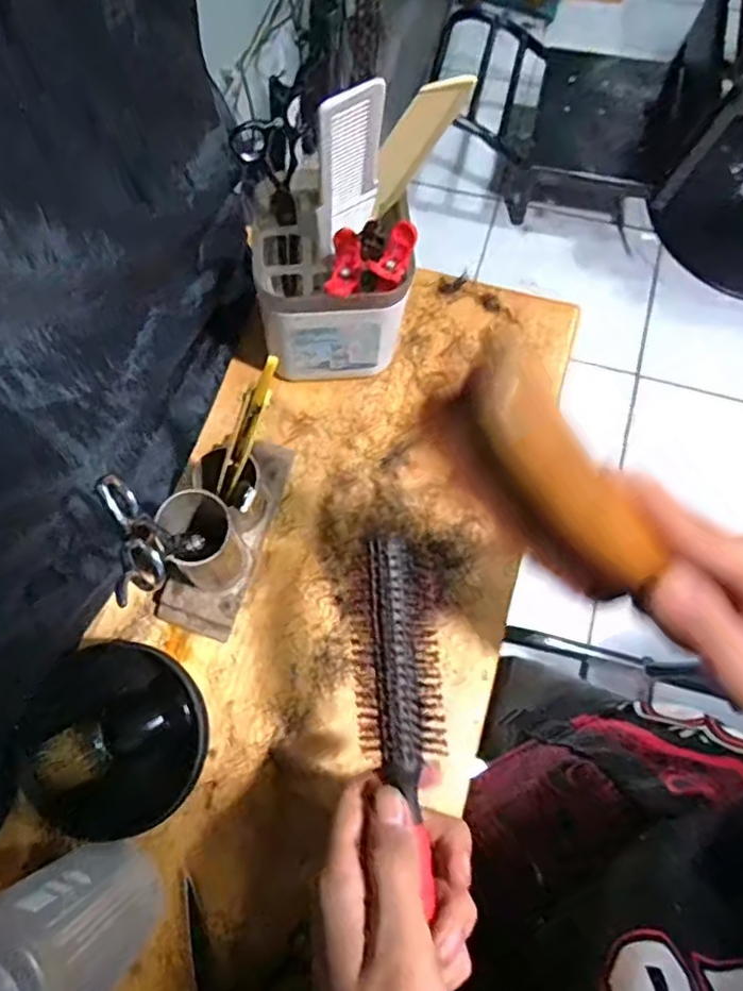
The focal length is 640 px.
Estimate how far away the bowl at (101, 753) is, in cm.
36.0
